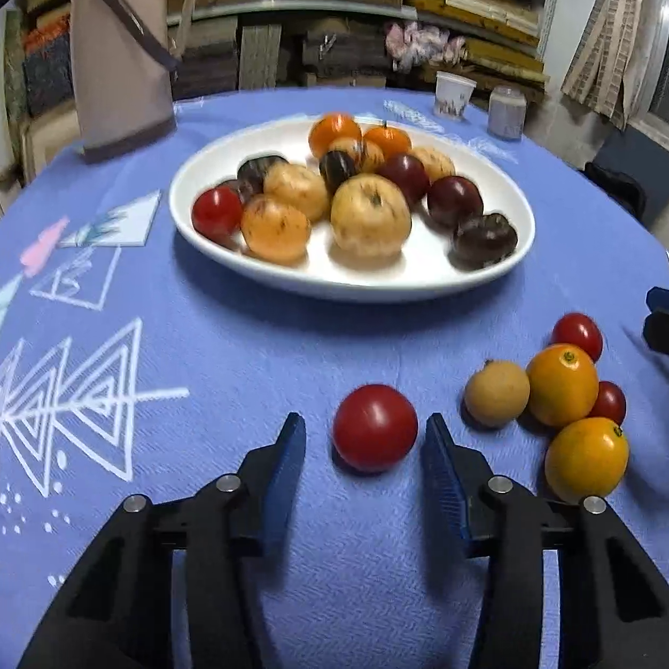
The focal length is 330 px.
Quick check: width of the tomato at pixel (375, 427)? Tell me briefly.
I'd estimate 0.032 meters.
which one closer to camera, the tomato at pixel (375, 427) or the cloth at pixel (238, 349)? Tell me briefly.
That's the tomato.
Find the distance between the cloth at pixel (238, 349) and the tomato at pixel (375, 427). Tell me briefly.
I get 0.080 meters.
